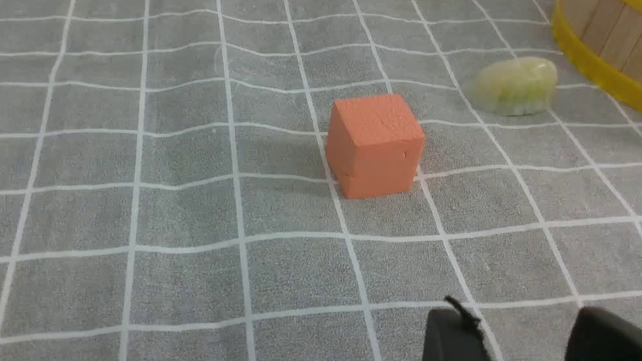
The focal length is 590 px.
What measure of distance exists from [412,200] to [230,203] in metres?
0.087

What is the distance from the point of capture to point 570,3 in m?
0.410

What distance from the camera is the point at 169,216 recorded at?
260 mm

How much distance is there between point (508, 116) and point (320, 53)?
118 millimetres

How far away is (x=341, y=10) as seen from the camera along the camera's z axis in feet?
1.364

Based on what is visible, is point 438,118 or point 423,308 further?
point 438,118

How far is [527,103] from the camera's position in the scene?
34.7cm

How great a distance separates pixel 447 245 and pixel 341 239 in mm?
48

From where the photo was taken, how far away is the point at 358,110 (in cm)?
27.8

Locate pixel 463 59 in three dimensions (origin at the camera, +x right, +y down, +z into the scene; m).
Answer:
(0.090, -0.077, 0.388)

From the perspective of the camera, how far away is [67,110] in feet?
0.995

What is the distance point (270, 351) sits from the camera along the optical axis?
0.218m

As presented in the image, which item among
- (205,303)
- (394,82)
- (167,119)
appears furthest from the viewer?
(394,82)

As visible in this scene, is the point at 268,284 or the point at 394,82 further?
the point at 394,82

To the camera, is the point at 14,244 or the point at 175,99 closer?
the point at 14,244

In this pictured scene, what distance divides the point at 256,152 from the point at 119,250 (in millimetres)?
87

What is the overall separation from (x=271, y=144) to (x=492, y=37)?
0.637ft

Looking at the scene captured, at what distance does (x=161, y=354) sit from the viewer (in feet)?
0.693

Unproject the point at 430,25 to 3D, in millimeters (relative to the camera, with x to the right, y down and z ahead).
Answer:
(75, -106, 414)

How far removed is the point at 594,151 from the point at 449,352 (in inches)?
10.85

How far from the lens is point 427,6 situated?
0.435 metres

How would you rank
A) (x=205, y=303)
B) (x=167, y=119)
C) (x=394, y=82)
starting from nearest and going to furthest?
(x=205, y=303) < (x=167, y=119) < (x=394, y=82)

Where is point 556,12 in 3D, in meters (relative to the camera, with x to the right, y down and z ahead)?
(0.165, -0.118, 0.431)
